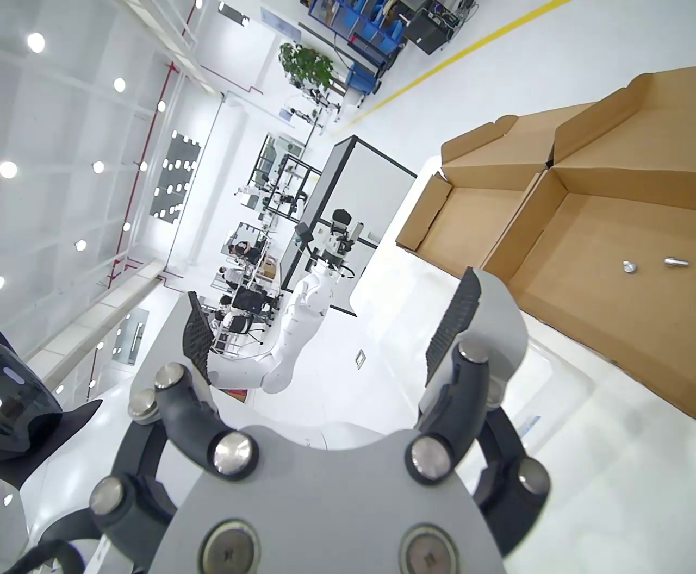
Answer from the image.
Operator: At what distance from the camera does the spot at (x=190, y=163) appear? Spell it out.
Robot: five hundred forty centimetres
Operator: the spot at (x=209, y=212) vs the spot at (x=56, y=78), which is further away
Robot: the spot at (x=209, y=212)
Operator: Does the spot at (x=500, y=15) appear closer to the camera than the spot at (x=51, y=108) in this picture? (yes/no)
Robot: yes
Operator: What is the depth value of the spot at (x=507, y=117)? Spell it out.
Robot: sixty-seven centimetres
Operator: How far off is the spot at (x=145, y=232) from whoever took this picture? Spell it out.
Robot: five hundred fifty-nine centimetres
